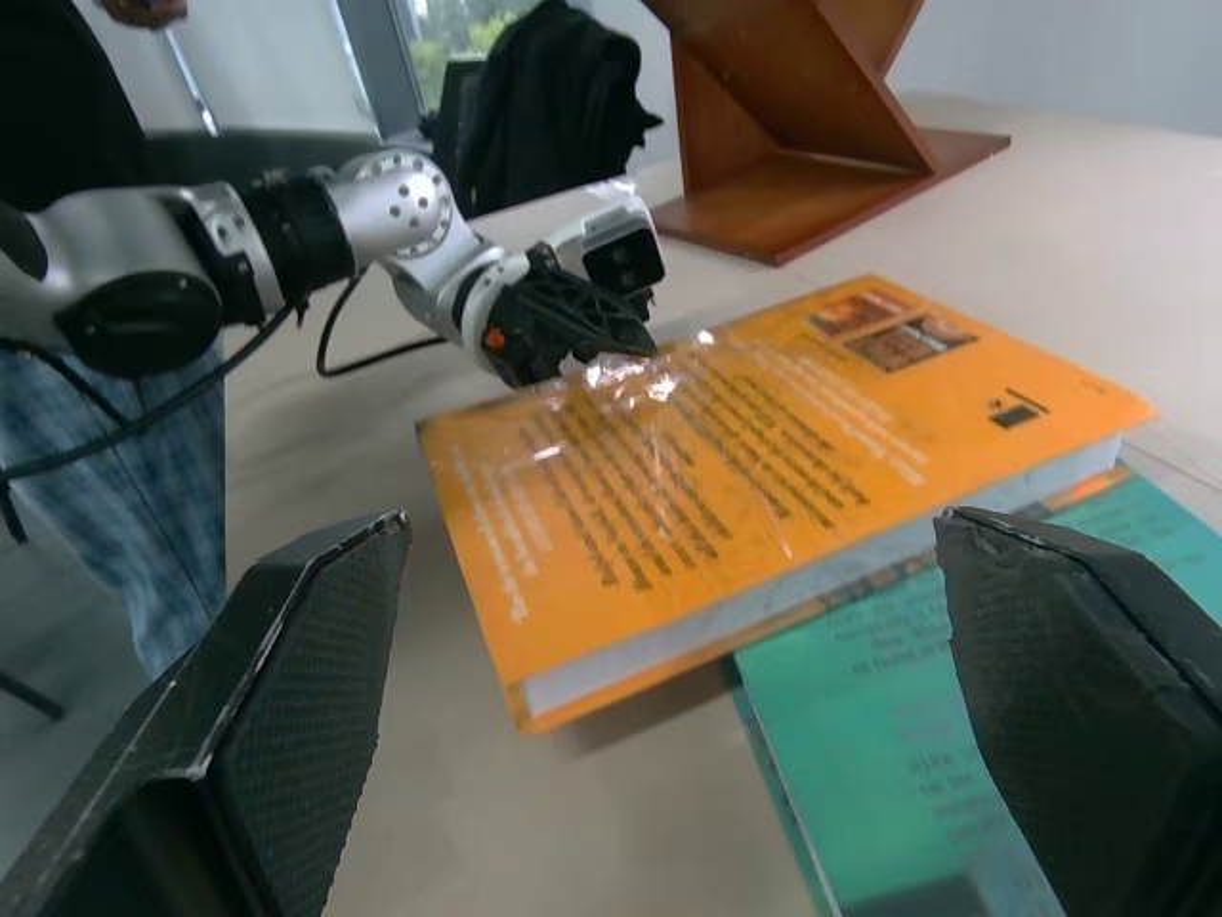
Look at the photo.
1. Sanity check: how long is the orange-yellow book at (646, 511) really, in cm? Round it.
23 cm
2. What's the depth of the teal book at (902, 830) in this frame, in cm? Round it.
18 cm
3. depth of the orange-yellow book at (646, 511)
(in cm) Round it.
25 cm
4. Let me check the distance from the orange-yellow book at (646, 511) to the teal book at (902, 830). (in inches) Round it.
5 in
